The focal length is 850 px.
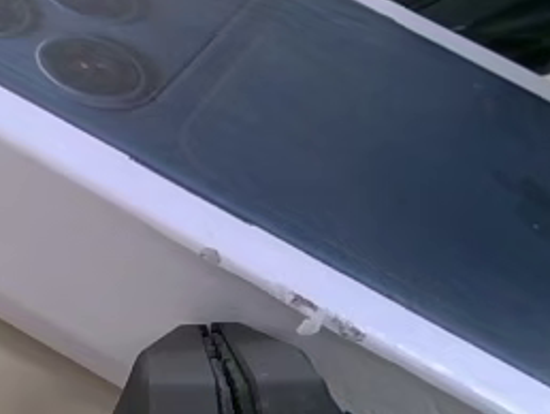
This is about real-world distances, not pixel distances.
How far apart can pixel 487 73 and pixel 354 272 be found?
0.083 meters

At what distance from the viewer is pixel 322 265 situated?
102 mm

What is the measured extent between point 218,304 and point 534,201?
0.064 meters

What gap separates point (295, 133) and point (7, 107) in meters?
0.043

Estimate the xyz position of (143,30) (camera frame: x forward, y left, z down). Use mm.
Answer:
(133, 21, -28)

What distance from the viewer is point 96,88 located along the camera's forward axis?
0.114 meters

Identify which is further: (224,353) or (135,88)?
(135,88)

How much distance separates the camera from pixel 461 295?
10.9cm

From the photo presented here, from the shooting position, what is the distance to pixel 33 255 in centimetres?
10.9

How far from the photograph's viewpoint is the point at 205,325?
0.096 metres

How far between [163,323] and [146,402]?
0.034 m

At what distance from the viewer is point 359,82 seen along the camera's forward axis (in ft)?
0.492

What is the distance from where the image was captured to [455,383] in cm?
9.7

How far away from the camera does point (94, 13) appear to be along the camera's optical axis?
0.131m

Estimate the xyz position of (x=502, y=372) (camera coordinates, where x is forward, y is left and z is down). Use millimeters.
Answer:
(101, -26, 19)

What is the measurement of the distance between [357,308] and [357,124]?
0.046 metres

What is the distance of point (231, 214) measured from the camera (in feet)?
0.338

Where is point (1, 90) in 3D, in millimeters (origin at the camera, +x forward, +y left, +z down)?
(105, 35, -15)

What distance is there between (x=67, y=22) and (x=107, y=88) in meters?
0.018
